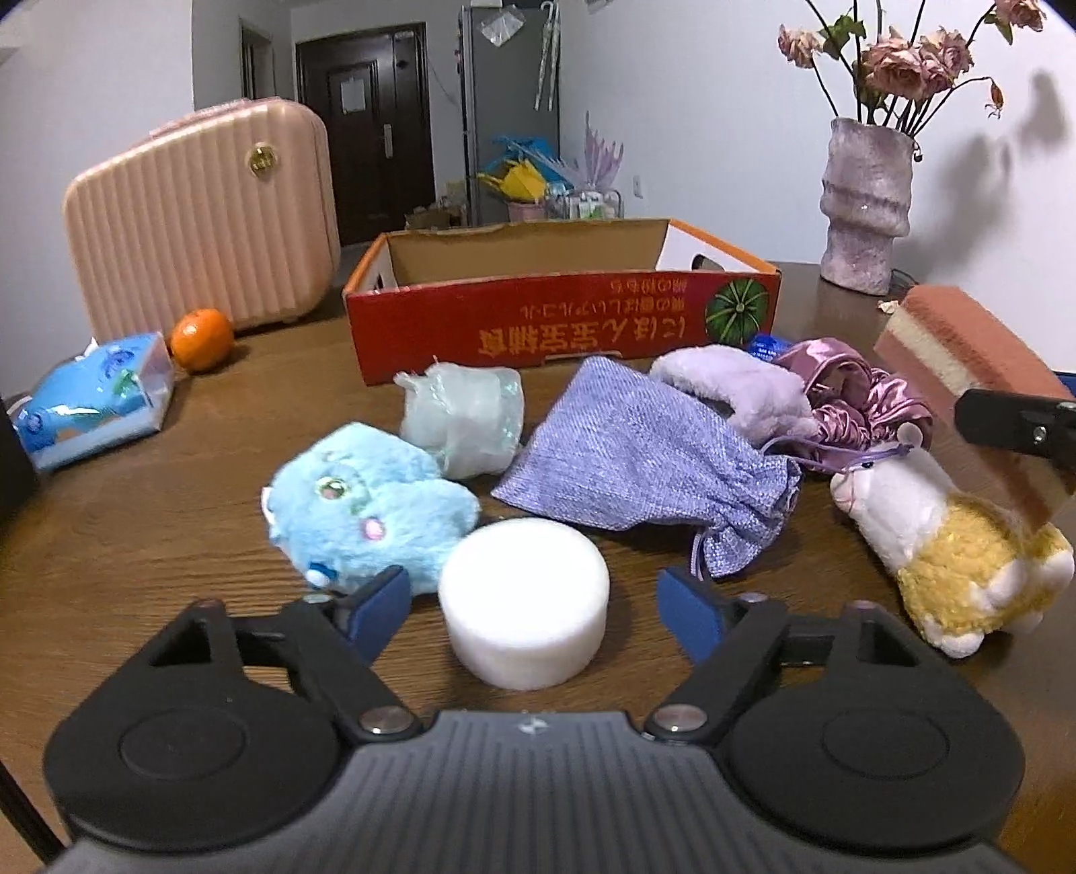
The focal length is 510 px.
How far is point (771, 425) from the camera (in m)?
0.213
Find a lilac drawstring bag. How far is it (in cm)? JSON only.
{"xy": [625, 450], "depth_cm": 21.2}
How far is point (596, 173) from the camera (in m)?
2.082
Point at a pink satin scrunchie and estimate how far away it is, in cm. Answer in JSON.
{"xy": [861, 414], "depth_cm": 24.7}
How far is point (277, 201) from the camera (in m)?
0.384
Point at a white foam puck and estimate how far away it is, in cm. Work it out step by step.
Pixel: (524, 587)
Endpoints: (440, 604), (606, 604)
Size in pixels = 606 − 440 = 166 px
True size ≈ 5.5 cm
Distance = focal length × true size / size in pixels = 510 × 5.5 / 166 = 16.9 cm
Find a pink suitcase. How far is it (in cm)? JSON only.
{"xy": [218, 210], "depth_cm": 36.9}
